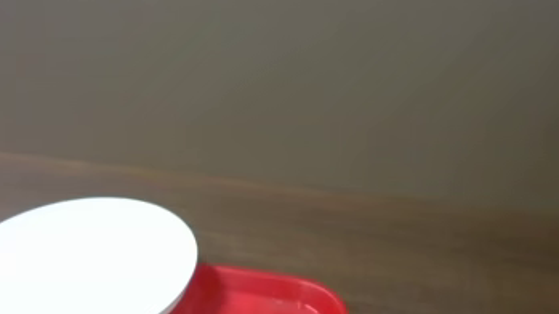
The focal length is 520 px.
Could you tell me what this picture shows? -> A bright white round object and a shiny red tray-like item sit on a brown wood-look surface in front of a plain grey-brown background.
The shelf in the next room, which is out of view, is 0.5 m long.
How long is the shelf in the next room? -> The shelf in the next room is 0.5 m long.
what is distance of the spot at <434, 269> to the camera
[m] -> 0.469 meters.
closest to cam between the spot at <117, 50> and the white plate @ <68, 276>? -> The white plate @ <68, 276>.
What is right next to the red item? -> A white round object.
